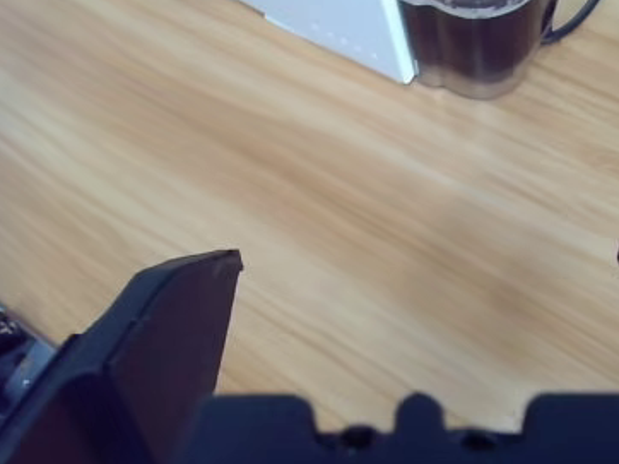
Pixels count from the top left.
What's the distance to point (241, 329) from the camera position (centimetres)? Approximately 33.3 centimetres.
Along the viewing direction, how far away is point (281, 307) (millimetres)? Looks like 329 millimetres.
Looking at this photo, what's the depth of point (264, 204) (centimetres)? Roughly 35.4 centimetres from the viewpoint.
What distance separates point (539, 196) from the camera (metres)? Approximately 0.295 metres.
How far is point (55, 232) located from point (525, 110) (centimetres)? It comes to 33.3 centimetres.
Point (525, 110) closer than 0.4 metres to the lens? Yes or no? Yes
